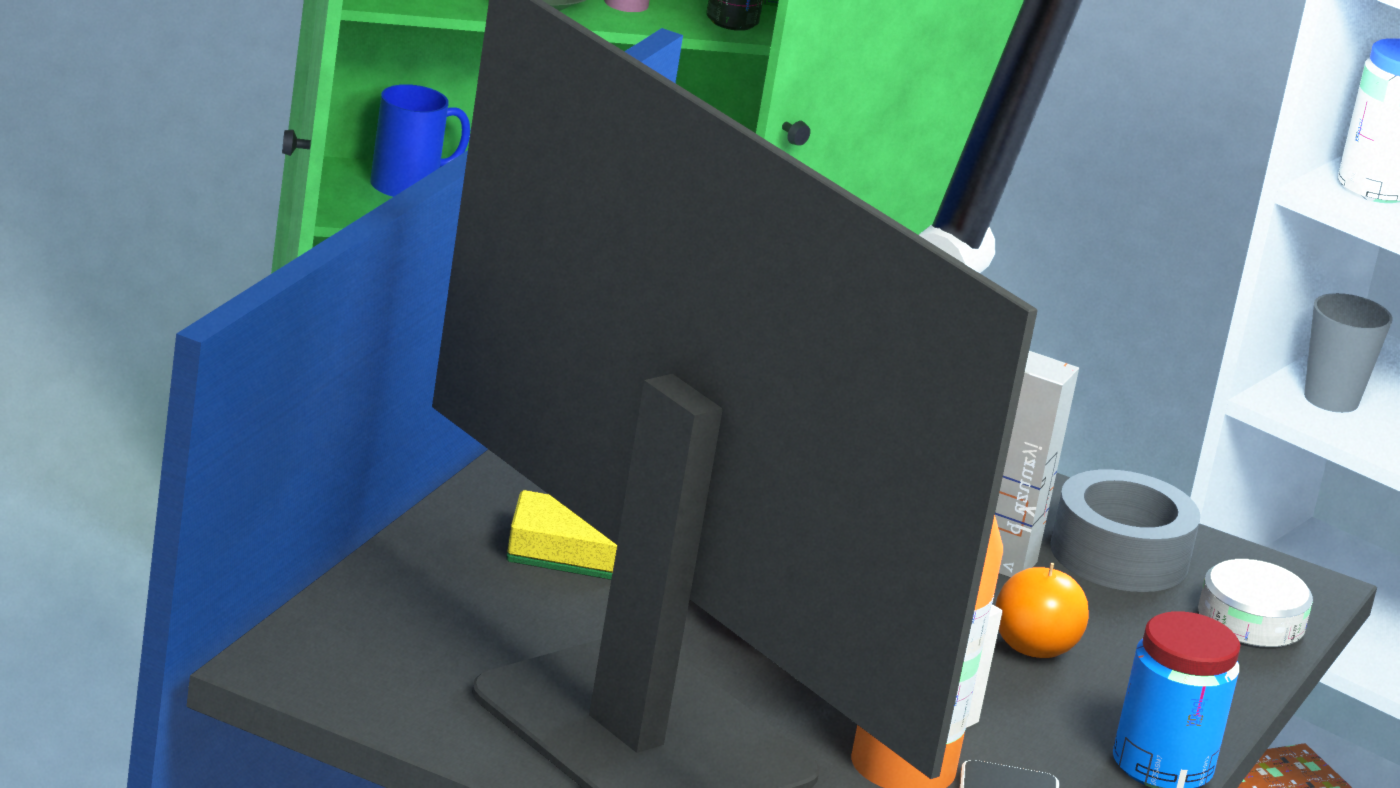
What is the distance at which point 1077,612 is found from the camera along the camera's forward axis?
3.201m

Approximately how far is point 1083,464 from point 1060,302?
463mm

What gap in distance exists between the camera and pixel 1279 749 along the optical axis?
4645 millimetres

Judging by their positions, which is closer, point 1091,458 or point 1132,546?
point 1132,546

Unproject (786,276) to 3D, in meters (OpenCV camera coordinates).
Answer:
(0.057, -0.078, 2.821)

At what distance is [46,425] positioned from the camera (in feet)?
16.181

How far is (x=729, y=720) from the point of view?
3060 mm

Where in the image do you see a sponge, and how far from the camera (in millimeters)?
[557,539], 3223 millimeters

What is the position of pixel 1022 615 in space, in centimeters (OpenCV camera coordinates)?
(24.2, 16.6, 319.5)

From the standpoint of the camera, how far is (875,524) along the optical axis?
279.7 centimetres

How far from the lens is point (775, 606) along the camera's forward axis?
289.4 centimetres

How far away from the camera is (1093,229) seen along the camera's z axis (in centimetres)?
589.3

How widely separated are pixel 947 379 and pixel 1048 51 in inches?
24.25

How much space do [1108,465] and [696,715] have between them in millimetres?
2261

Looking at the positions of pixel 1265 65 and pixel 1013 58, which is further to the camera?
pixel 1265 65

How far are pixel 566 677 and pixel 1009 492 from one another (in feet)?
1.401

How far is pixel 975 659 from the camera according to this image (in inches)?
118.03

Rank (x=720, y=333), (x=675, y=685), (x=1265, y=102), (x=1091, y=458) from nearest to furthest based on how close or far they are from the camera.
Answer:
(x=720, y=333), (x=675, y=685), (x=1091, y=458), (x=1265, y=102)
